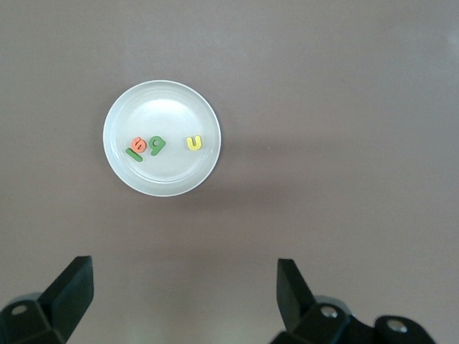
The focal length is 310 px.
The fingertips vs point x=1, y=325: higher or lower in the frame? higher
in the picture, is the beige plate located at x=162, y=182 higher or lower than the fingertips higher
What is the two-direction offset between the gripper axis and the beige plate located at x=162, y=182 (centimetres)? 6.7 centimetres left, 4.1 centimetres down
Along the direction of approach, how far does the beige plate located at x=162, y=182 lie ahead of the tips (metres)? 0.387 metres
